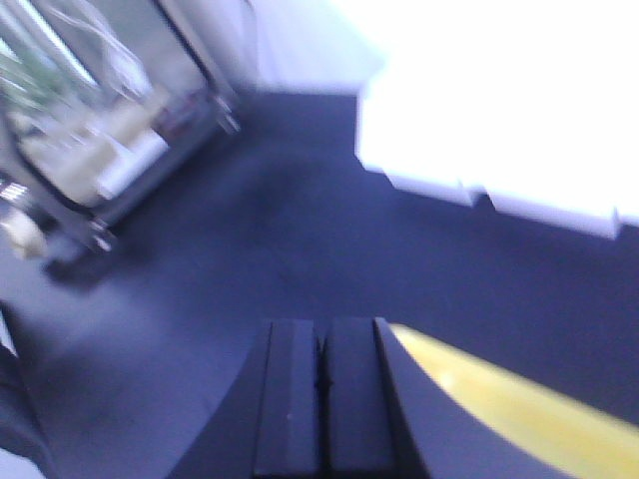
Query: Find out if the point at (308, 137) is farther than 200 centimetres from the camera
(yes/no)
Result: No.
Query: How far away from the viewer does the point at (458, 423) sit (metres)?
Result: About 0.073 metres.
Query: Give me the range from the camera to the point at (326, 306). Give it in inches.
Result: I'd say 23.7 inches.
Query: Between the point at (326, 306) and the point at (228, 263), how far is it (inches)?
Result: Just about 8.9 inches.
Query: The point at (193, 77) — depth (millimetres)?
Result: Its depth is about 1042 millimetres.
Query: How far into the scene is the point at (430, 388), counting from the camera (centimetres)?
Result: Its depth is about 8.3 centimetres.
